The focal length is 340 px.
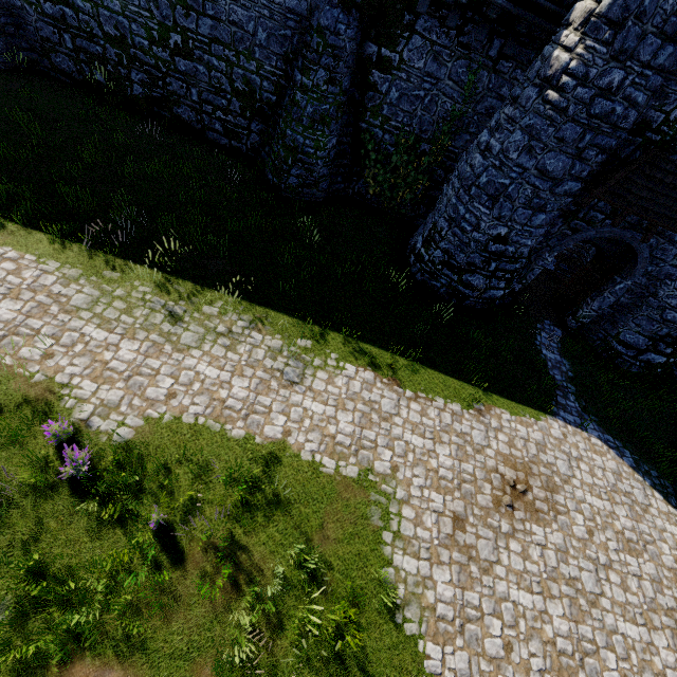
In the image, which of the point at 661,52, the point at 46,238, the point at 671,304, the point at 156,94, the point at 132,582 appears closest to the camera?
the point at 132,582

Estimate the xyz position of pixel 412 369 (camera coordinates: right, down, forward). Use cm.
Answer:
(221, 94, 1019)

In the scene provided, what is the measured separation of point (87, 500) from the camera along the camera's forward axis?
618cm

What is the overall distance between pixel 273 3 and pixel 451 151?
25.6ft

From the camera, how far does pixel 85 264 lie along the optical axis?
912 centimetres

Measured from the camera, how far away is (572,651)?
280 inches

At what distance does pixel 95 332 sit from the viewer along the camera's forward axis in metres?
8.12

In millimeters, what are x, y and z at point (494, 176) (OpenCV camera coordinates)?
(4660, -4849, 10109)

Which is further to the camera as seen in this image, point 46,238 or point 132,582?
point 46,238

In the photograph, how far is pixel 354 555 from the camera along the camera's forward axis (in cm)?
693

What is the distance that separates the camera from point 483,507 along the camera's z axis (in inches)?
329

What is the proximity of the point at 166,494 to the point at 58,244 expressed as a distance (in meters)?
7.60

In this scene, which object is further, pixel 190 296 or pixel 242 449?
pixel 190 296

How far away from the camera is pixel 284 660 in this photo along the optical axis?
5.36 meters

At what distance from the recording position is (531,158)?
9.45 m

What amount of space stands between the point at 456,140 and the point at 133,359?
524 inches

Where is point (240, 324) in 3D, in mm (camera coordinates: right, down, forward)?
(-2744, -400, 9492)

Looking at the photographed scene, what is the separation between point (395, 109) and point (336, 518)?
13.7 m

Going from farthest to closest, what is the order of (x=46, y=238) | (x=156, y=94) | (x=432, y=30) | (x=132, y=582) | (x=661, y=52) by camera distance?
(x=156, y=94) > (x=432, y=30) > (x=46, y=238) > (x=661, y=52) > (x=132, y=582)

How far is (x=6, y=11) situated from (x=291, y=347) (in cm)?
1703

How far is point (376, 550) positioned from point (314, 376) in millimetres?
4266

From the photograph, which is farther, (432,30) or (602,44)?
(432,30)

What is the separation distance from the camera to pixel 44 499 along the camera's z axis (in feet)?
19.7
